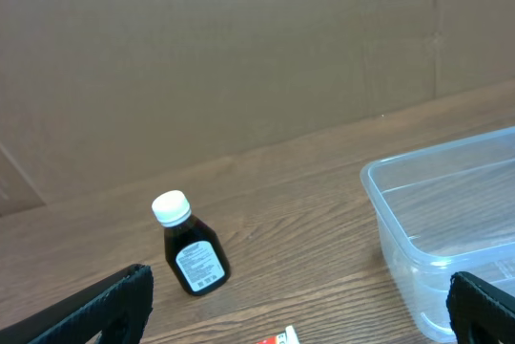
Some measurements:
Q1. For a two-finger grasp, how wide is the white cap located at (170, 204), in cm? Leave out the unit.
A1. 3.0

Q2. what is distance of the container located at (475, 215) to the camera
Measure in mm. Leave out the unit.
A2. 332

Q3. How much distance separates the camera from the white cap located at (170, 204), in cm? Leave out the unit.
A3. 27.6

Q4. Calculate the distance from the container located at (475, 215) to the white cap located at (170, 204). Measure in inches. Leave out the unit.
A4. 12.2

